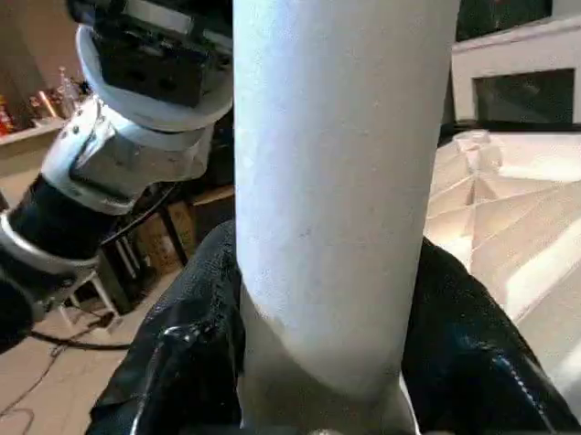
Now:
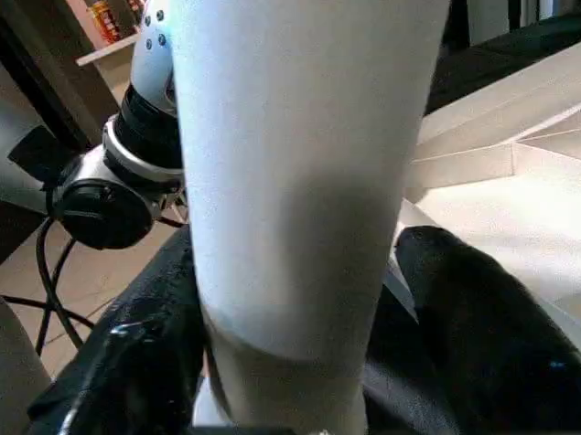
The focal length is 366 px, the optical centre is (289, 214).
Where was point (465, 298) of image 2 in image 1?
on the gripper
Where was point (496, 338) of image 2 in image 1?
on the gripper
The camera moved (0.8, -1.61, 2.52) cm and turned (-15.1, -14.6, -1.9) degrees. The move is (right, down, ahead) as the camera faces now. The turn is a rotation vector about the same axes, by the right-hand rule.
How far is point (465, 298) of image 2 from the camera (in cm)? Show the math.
In image 1: it moves with the camera, so can't triangulate
Depth by eye ≈ 7.6 cm
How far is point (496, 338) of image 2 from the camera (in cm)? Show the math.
In image 1: it moves with the camera, so can't triangulate
Depth by eye ≈ 6.6 cm
